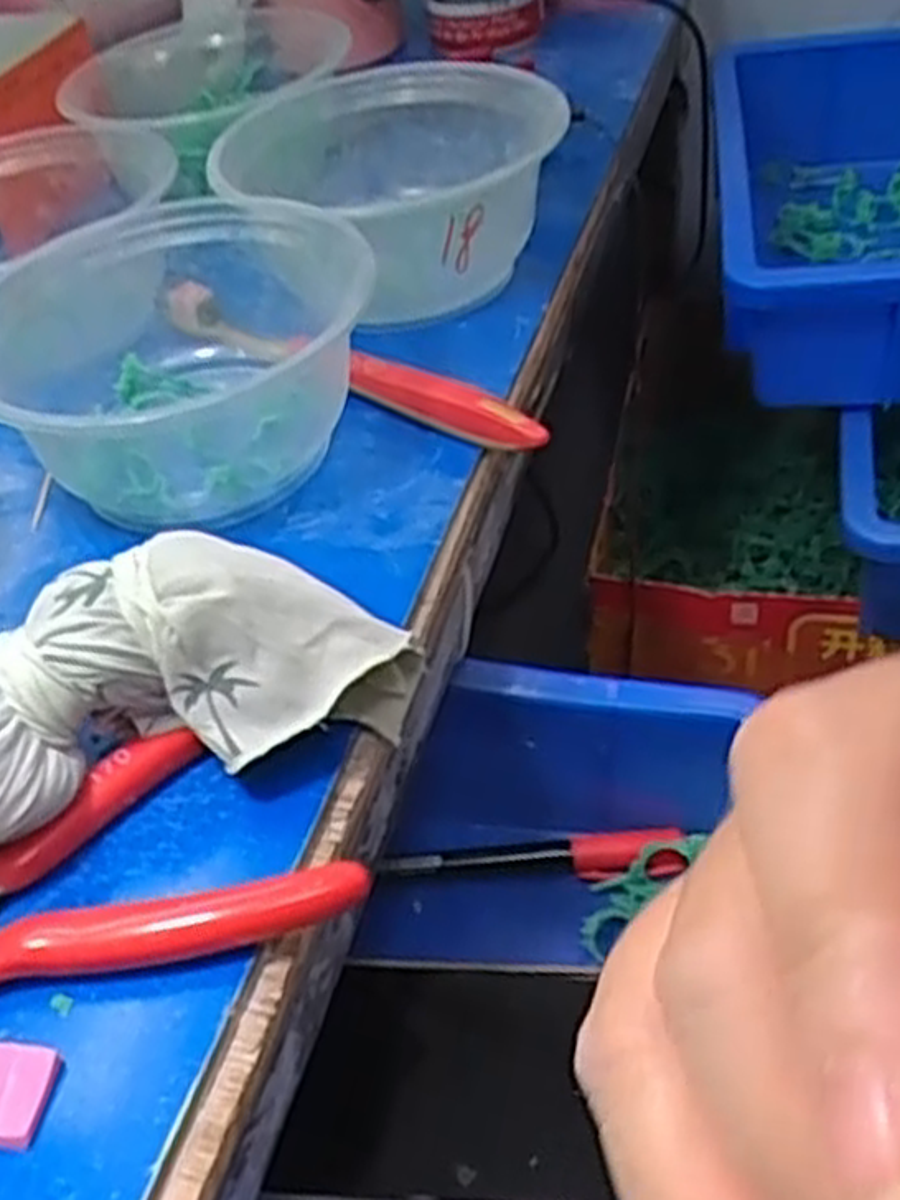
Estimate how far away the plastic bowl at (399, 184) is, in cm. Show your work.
Edges: (209, 152), (553, 152)
Real span: about 13.6 cm
Span in pixels = 553 - 209 = 344 px
Focal length: about 1220 px
Distance = focal length * real span / span in pixels = 1220 * 13.6 / 344 = 48.2 cm
